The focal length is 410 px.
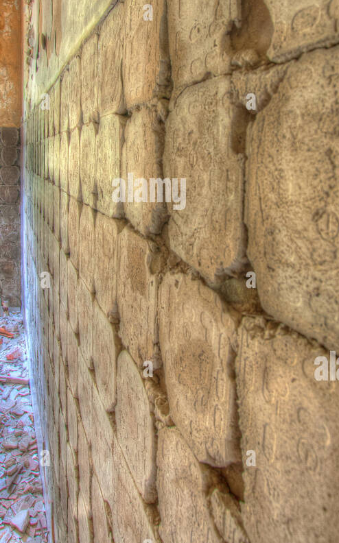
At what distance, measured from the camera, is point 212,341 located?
22.1 inches

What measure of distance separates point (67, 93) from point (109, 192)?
0.93 metres

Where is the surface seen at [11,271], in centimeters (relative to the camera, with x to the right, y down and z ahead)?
(-242, -2, 622)

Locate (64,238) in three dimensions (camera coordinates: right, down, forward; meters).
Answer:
(-0.50, -0.16, 1.90)

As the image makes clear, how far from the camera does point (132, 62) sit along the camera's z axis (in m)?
0.79

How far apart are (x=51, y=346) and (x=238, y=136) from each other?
91.1 inches

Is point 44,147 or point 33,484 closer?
point 44,147

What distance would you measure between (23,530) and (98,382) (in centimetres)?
246

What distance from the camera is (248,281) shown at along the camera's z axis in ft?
1.63

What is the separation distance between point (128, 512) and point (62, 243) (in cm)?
126

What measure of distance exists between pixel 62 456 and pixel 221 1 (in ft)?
7.01

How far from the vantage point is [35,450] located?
3742 millimetres

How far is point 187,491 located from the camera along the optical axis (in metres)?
0.66

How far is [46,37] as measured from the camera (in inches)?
105

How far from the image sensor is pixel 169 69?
649mm

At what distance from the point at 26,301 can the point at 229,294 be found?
5.32m

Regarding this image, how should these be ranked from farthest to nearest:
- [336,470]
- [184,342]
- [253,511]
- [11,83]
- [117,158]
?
1. [11,83]
2. [117,158]
3. [184,342]
4. [253,511]
5. [336,470]

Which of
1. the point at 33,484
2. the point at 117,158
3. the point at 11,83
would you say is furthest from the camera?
the point at 11,83

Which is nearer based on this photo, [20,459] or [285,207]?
[285,207]

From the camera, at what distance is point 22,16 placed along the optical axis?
547 cm

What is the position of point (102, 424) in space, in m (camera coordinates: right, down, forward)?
(-0.19, 0.42, 1.20)

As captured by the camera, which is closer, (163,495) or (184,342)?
(184,342)

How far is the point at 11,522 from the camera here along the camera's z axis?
3.11m
